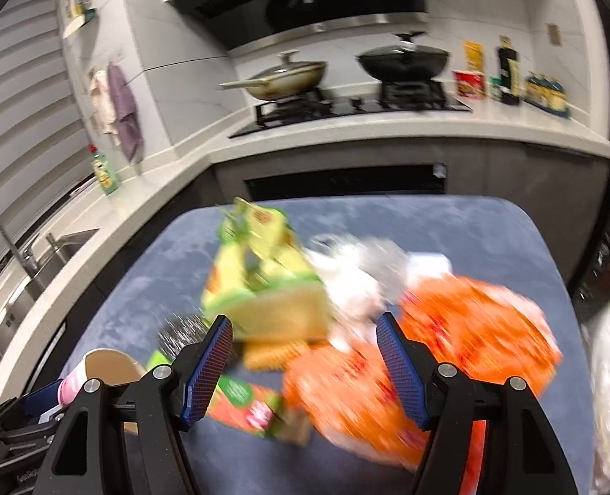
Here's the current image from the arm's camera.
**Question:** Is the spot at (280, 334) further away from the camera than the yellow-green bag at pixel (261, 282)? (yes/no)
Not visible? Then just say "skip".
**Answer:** yes

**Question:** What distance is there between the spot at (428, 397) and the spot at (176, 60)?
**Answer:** 110.5 centimeters

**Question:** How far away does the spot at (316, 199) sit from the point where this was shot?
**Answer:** 45.2 centimeters

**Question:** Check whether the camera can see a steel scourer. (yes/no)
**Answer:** yes

